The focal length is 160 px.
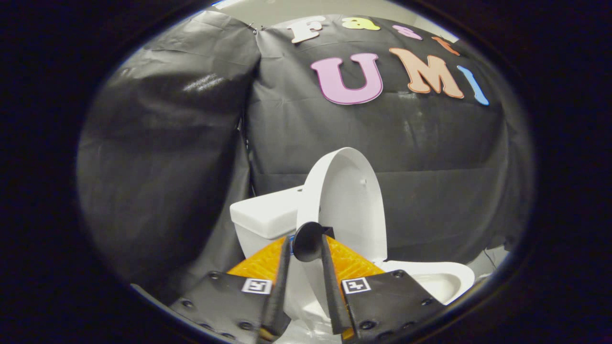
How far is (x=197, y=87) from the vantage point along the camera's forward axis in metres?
0.32

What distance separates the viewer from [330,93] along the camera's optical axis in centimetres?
56.7

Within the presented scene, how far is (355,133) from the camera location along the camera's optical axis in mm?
562

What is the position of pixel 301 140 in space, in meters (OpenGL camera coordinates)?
(-0.034, 0.180, -0.629)

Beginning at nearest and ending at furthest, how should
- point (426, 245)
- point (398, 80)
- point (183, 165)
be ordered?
1. point (183, 165)
2. point (398, 80)
3. point (426, 245)

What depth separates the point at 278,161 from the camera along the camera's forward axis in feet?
2.18

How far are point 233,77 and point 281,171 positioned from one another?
20.94 inches

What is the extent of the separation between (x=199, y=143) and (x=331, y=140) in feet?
1.58

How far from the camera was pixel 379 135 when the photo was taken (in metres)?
0.53

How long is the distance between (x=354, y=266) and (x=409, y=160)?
0.55m

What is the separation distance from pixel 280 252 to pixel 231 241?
1.460 ft

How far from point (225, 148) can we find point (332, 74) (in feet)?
1.90

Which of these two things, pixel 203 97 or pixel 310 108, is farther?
pixel 310 108

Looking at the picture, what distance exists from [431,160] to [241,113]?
2.772 feet

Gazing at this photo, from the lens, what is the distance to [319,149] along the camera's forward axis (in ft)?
2.01

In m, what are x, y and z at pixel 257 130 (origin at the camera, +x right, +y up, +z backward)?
(-0.239, 0.252, -0.667)

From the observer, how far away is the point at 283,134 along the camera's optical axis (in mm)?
644

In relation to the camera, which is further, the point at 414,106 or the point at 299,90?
the point at 299,90

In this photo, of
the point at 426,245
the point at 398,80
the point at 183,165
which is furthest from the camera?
the point at 426,245

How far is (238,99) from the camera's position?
1.856 feet

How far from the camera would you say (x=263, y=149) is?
26.58 inches

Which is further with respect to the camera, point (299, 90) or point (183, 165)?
point (299, 90)

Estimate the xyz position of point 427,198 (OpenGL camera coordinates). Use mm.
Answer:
(463, -92, -483)
